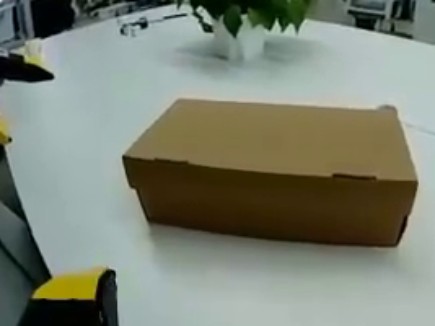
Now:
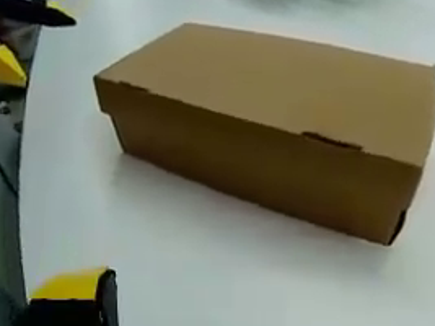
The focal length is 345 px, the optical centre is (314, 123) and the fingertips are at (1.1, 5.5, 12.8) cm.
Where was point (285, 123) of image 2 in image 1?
[311, 169]
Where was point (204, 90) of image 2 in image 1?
[225, 154]
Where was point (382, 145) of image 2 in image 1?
[384, 172]
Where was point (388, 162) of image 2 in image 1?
[392, 183]
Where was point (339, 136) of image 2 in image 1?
[357, 172]
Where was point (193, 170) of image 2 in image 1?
[224, 224]
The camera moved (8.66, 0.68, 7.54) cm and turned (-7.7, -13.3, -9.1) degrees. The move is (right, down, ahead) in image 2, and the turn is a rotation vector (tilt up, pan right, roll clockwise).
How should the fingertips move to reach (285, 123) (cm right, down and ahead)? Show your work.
Match in image 1: (311, 169)
Lens distortion: small
Without the rotation = (311, 169) rotated by (7.7, 13.3, 9.1) degrees = (388, 128)
Parallax in x = 388 - 285 = 103 px
Pixels from centre = 388 - 314 = 74 px
Depth = (focal length * move right - pixels from centre * move ahead) / parallax = (345 * 8.66 - 74 * 7.54) / 103 = (2987.7 - 557.96) / 103 = 2429.74 / 103 = 23.6 cm
Right of the camera = (x - centre x) * depth / focal length = (285 - 314) * 23.6 / 345 = -2.0 cm
Down from the camera = (y - centre y) * depth / focal length = (123 - 123) * 23.6 / 345 = 0.0 cm
From the fingertips = (right, down, depth) - fingertips = (-2.0, 0.0, 23.6) - (1.1, 5.5, 12.8) = (-3.1, -5.5, 10.8) cm
Would closing now pinch that exact spot? no
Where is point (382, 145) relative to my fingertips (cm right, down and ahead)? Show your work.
Match in image 1: (384, 172)
Lens distortion: small
Without the rotation = (384, 172) rotated by (7.7, 13.3, 9.1) degrees = (466, 145)
Parallax in x = 466 - 382 = 84 px
Pixels from centre = 466 - 314 = 152 px
Depth = (focal length * move right - pixels from centre * move ahead) / parallax = (345 * 8.66 - 152 * 7.54) / 84 = (2987.7 - 1146.08) / 84 = 1841.62 / 84 = 21.9 cm
Right of the camera = (x - centre x) * depth / focal length = (382 - 314) * 21.9 / 345 = 4.3 cm
Down from the camera = (y - centre y) * depth / focal length = (145 - 123) * 21.9 / 345 = 1.4 cm
From the fingertips = (right, down, depth) - fingertips = (4.3, 1.4, 21.9) - (1.1, 5.5, 12.8) = (3.2, -4.1, 9.1) cm
Would closing now pinch that exact spot? no
